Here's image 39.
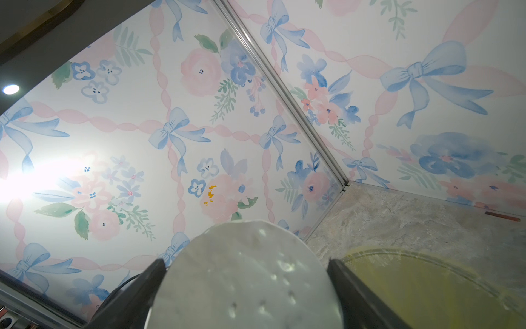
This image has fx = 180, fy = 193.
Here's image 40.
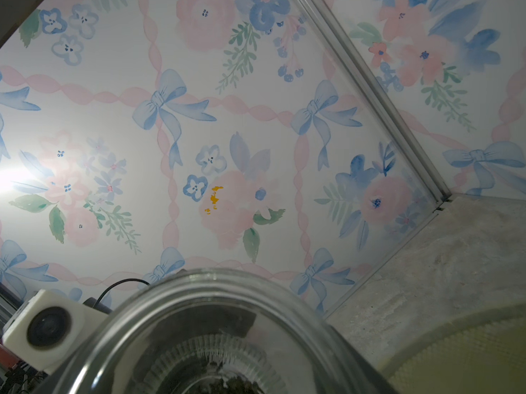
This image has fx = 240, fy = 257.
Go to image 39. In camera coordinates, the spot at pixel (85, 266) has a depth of twenty-two inches.
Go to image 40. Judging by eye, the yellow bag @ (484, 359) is eight inches from the camera.
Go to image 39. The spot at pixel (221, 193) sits twenty-seven inches from the camera.
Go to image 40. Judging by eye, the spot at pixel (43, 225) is nineteen inches from the camera.
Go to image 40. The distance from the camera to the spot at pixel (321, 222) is twenty-seven inches.
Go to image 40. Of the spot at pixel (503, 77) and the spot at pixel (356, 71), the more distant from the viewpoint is the spot at pixel (356, 71).
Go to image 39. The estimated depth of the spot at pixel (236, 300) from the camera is three inches.
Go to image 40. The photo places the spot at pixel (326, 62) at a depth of twenty-five inches.
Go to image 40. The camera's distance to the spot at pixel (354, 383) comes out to three inches.
